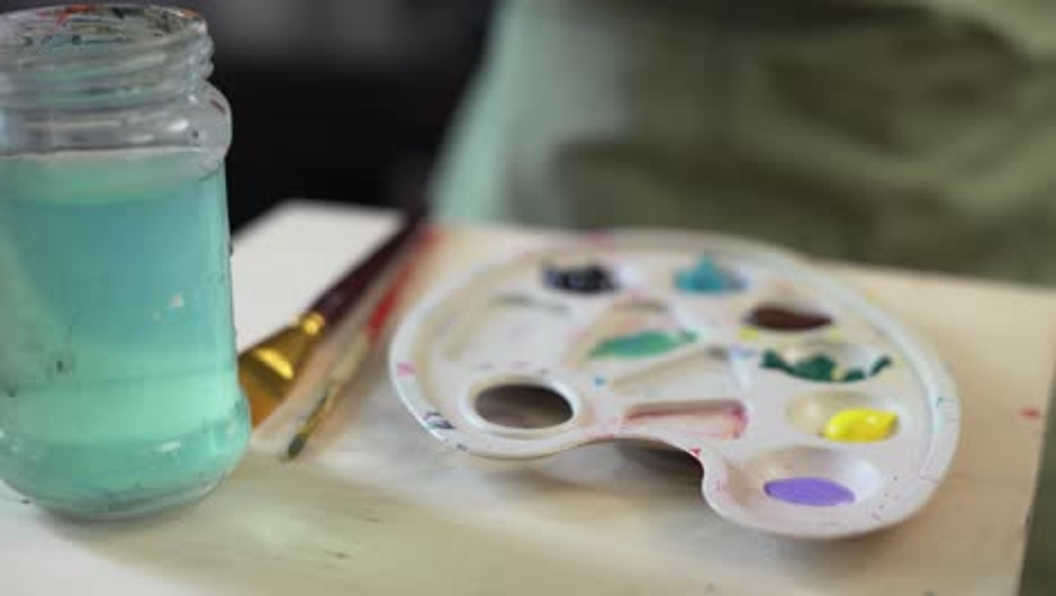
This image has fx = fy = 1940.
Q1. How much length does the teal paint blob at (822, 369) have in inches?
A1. I'd say 1.9 inches.

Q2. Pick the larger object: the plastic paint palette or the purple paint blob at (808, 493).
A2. the plastic paint palette

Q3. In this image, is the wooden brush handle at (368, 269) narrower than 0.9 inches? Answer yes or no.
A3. yes

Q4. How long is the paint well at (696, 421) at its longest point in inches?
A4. Roughly 1.7 inches.

